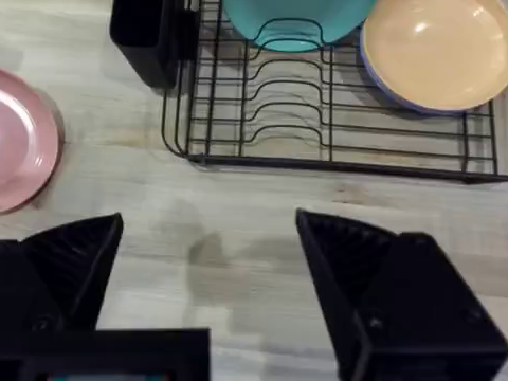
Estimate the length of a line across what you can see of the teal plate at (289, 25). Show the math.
Real size: about 15.0 cm
Edge pixels: (234, 25), (358, 25)
Size in the image = 358 - 234 = 124 px
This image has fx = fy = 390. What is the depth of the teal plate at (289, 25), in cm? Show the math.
Distance from the camera = focal length * real size / size in the image = 390 * 15.0 / 124 = 47.2 cm
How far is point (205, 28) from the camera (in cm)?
52.6
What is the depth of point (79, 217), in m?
0.481
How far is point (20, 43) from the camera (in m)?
0.533
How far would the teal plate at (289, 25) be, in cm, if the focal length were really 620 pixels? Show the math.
Distance from the camera = focal length * real size / size in the image = 620 * 15.0 / 124 = 75.0 cm
